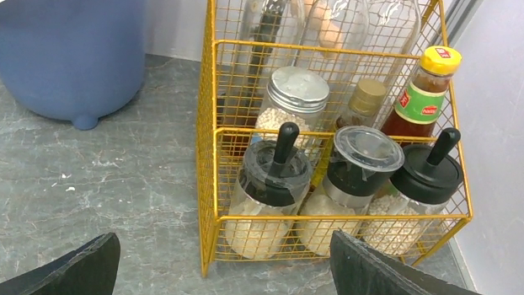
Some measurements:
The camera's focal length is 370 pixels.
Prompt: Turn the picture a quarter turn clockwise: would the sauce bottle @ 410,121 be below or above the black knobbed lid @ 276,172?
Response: below

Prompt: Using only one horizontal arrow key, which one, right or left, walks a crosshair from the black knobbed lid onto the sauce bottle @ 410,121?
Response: right

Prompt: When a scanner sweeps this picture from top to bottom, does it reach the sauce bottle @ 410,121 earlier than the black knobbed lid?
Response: yes

